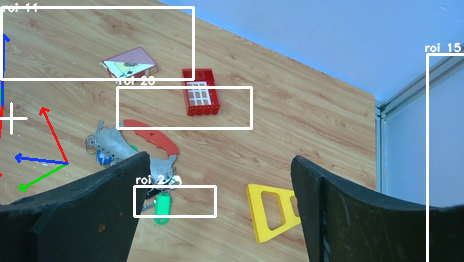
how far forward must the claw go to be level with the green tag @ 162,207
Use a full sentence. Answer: In the gripper's forward direction, the gap from the tips to the green tag @ 162,207 measures 60 millimeters.
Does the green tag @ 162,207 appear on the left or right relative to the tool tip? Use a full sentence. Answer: Measured against the claw, the green tag @ 162,207 lies left.
